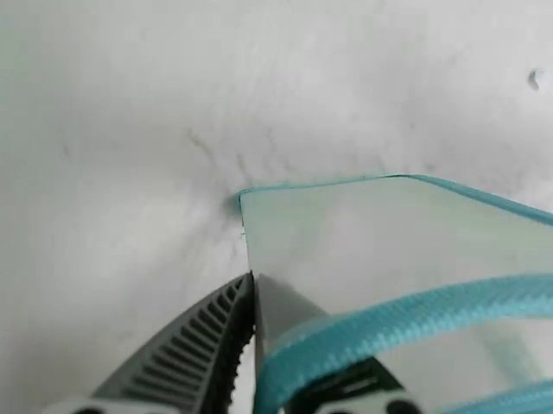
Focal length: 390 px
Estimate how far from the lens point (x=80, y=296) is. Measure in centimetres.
Close to 27.0 centimetres.
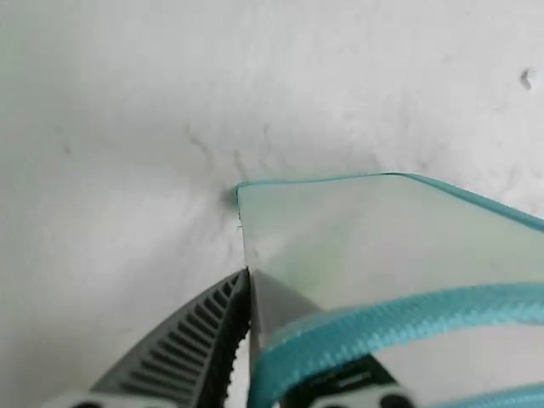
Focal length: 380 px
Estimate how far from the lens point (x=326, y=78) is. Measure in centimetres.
Close to 28.2 centimetres.
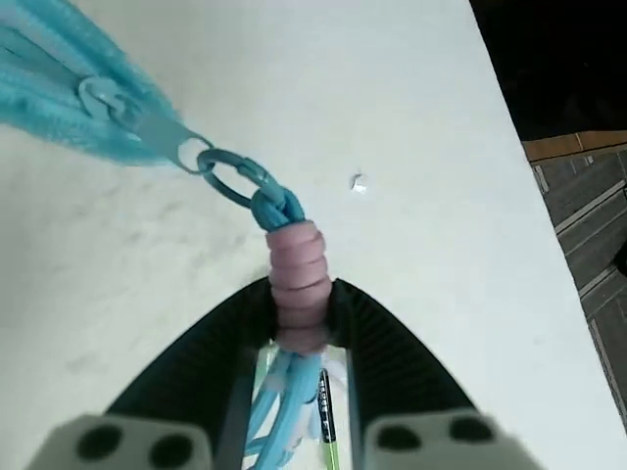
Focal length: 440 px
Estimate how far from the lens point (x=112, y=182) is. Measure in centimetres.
Close to 27.8 centimetres.
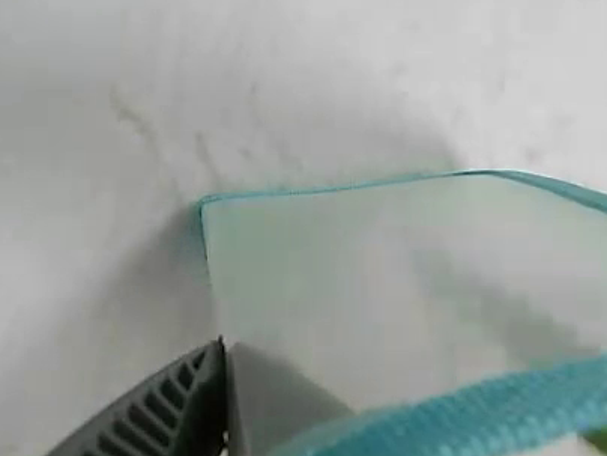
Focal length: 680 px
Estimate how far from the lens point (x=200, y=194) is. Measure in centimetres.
Close to 27.4 centimetres.
